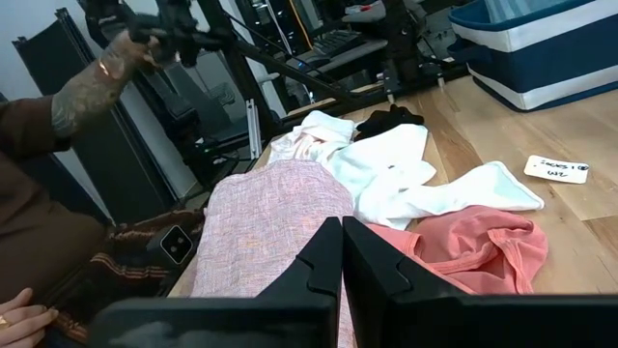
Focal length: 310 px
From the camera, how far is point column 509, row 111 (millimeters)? 464 millimeters
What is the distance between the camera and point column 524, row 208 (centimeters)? 29.1 centimeters
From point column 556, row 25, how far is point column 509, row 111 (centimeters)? 12.8 centimeters
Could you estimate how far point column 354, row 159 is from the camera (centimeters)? 46.1 centimeters
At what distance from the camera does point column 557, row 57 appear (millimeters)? 388 millimeters
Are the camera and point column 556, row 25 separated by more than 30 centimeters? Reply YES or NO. YES
